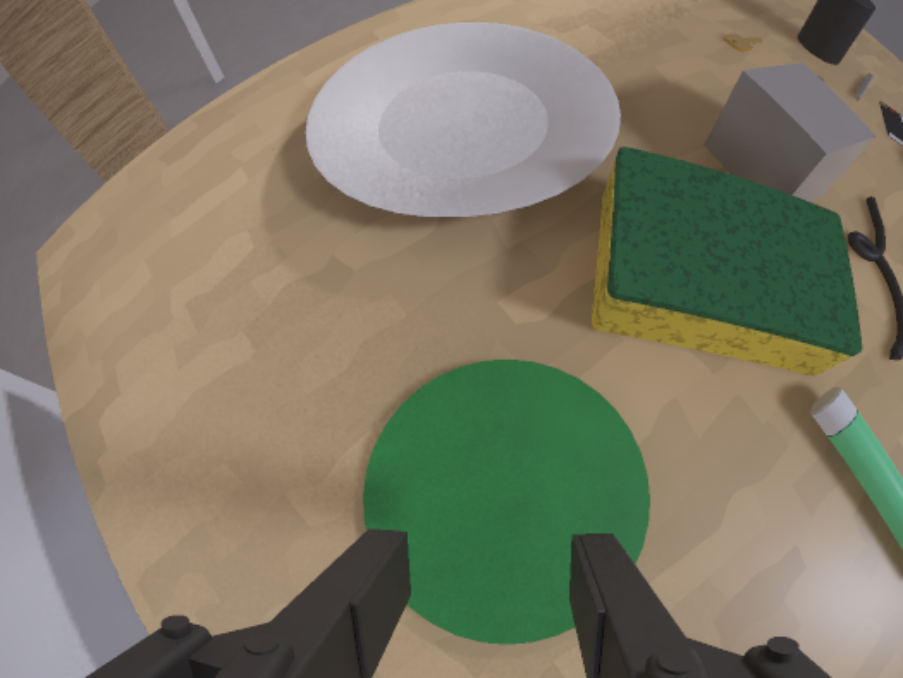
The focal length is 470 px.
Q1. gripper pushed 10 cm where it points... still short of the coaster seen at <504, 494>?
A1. nope

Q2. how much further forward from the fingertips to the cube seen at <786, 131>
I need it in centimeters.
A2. 6.5

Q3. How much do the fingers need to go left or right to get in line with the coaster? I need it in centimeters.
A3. 0.2 to the right

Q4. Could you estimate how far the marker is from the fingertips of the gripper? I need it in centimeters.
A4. 17.1

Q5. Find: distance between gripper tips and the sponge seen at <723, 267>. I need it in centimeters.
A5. 12.8

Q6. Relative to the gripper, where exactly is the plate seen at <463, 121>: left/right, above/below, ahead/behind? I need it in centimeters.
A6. 2.0 to the left, 17.1 up, 10.7 forward

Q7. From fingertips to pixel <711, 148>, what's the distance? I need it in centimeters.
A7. 23.0

